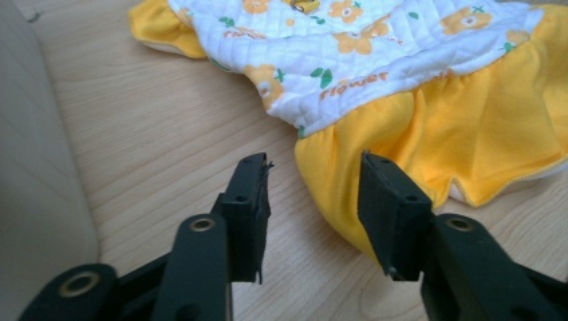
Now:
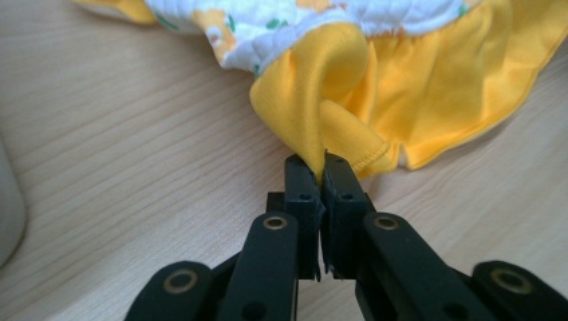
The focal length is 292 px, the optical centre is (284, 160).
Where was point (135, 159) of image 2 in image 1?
[195, 197]
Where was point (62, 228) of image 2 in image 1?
[129, 263]
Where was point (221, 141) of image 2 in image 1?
[276, 179]
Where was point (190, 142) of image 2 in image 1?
hidden
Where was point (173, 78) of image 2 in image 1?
[229, 116]
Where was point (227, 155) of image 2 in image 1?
[282, 194]
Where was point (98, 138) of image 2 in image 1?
[161, 175]
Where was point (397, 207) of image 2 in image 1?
hidden
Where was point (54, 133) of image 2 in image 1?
[122, 169]
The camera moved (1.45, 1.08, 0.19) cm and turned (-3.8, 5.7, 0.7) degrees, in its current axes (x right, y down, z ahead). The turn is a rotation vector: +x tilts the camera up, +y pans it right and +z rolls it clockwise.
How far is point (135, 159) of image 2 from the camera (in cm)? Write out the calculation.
In image 1: (195, 197)
Lens distortion: small
Corrected for the turn = (195, 197) rotated by (3.8, -5.7, -0.7) degrees = (163, 180)
Parallax in x = 163 - 135 = 28 px
Pixels from centre = 163 - 284 = -121 px
Depth = (focal length * move right - pixels from centre * move ahead) / parallax = (292 * 1.45 - (-121) * 0.19) / 28 = (423.4 - (-22.99)) / 28 = 446.39 / 28 = 15.9 cm
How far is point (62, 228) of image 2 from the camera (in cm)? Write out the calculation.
In image 1: (129, 263)
Lens distortion: small
Corrected for the turn = (129, 263) rotated by (3.8, -5.7, -0.7) degrees = (95, 249)
Parallax in x = 95 - 62 = 33 px
Pixels from centre = 95 - 284 = -189 px
Depth = (focal length * move right - pixels from centre * move ahead) / parallax = (292 * 1.45 - (-189) * 0.19) / 33 = (423.4 - (-35.91)) / 33 = 459.31 / 33 = 13.9 cm
